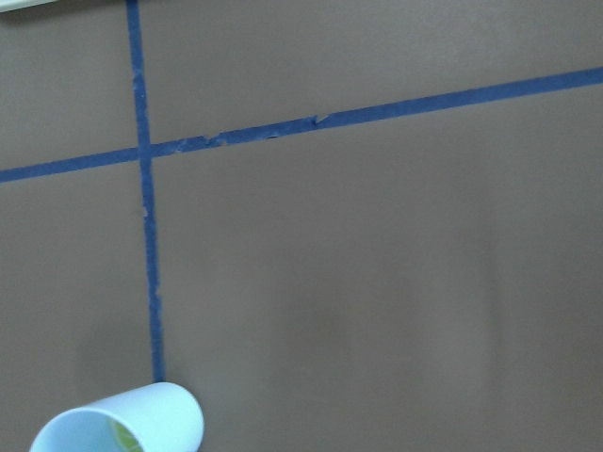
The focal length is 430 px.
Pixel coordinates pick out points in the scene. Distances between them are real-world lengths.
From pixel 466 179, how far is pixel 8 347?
0.364m

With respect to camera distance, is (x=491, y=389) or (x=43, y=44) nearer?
(x=491, y=389)

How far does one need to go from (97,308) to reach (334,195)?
196 mm

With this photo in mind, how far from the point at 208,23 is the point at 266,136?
96mm

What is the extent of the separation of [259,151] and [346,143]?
61mm

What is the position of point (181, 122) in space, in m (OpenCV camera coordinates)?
(-0.088, -0.074, 0.317)

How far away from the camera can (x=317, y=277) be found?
0.292 meters

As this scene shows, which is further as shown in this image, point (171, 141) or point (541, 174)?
point (171, 141)

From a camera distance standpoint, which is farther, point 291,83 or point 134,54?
point 134,54

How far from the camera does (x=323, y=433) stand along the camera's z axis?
0.287m

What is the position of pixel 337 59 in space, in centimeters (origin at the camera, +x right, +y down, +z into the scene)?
(2.4, -11.2, 29.5)

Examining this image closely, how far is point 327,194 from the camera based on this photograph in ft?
0.961

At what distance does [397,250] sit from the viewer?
0.926ft

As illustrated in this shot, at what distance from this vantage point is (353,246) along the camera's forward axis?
28.8 cm

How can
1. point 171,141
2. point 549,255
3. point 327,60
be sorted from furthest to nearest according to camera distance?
point 171,141 → point 327,60 → point 549,255

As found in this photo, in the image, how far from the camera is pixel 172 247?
314 millimetres

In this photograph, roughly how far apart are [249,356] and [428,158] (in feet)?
0.588

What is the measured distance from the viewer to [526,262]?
26.6cm

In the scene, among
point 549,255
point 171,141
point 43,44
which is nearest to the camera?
point 549,255

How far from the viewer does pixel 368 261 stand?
28.6 centimetres

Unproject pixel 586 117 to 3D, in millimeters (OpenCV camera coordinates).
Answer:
(172, -65, 262)

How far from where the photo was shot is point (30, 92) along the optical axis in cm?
34.4

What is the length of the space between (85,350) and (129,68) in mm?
215
